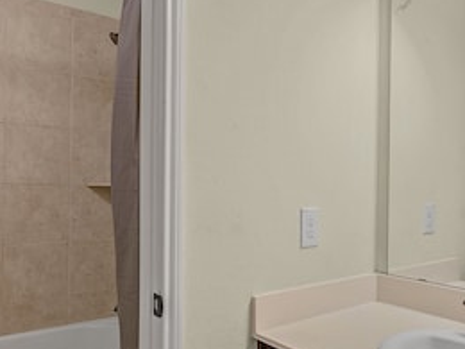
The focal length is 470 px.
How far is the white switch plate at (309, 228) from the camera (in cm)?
144.5
